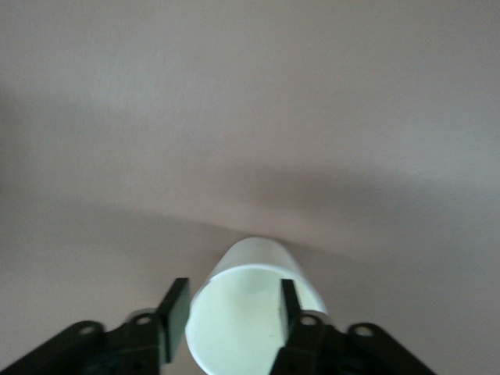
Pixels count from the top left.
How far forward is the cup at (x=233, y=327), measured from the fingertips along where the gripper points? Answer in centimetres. 4.4 centimetres
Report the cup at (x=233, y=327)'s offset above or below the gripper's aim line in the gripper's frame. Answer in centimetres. Down by 3.8 centimetres
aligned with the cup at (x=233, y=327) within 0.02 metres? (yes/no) No
